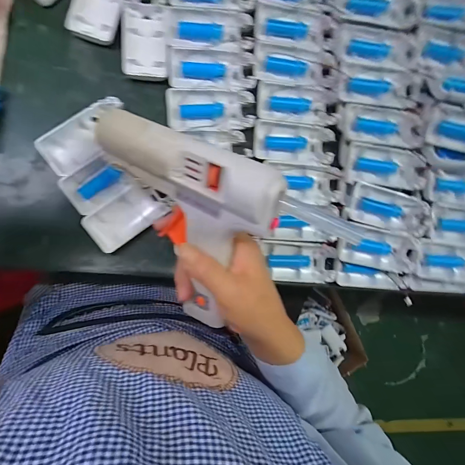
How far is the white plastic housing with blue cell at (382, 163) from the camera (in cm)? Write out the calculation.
Opposite edges: (340, 161), (424, 173)
Actual size: about 9.7 cm
Apparent size = sqrt((424 - 340)^2 + (173 - 161)^2) = 85 px
Focal length: about 290 px
Distance = focal length * actual size / apparent size = 290 * 9.7 / 85 = 33.1 cm
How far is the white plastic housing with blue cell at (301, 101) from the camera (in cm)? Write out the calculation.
Opposite edges: (256, 110), (335, 119)
Actual size: about 9.2 cm
Apparent size = sqrt((335 - 256)^2 + (119 - 110)^2) = 80 px
Distance = focal length * actual size / apparent size = 290 * 9.2 / 80 = 33.4 cm
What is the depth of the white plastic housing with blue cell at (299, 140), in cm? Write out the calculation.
Opposite edges: (253, 144), (335, 154)
Actual size: about 9.6 cm
Apparent size = sqrt((335 - 253)^2 + (154 - 144)^2) = 83 px
Distance = focal length * actual size / apparent size = 290 * 9.6 / 83 = 33.5 cm
